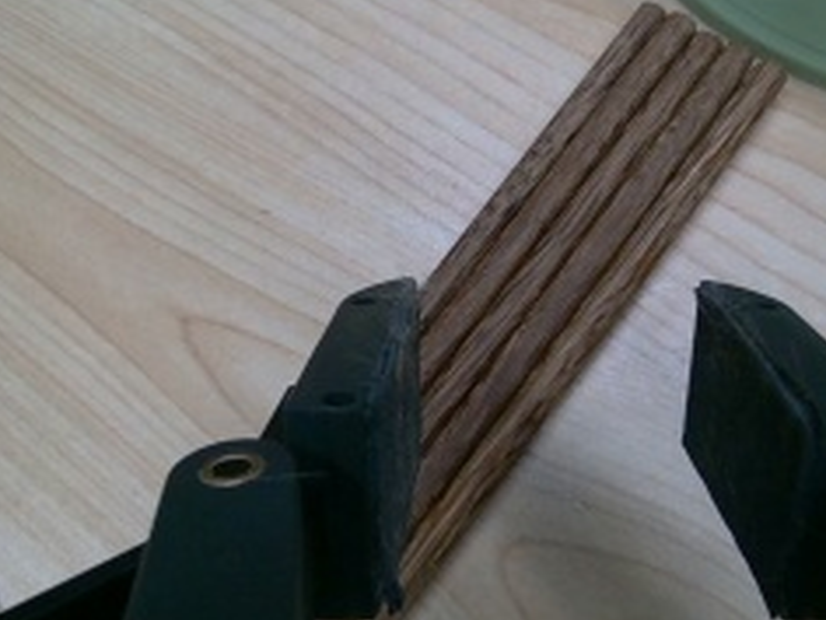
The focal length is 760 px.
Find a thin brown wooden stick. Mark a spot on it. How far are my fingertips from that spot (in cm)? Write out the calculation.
Where the fingertips would meet: pixel (555, 362), depth ≈ 11.2 cm
Thin brown wooden stick: pixel (540, 274), depth ≈ 14.6 cm
Ahead = object depth - fingertip depth = 14.6 - 11.2 = 3.4 cm
Right of the fingertips ≈ 0.0 cm
Down from the fingertips ≈ -1.5 cm
Distance = √(ahead² + right² + down²) = √(3.4² + 0.0² + (-1.5)²) = 3.7 cm
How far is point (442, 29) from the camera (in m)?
0.180
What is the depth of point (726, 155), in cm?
15.9
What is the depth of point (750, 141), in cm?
16.4
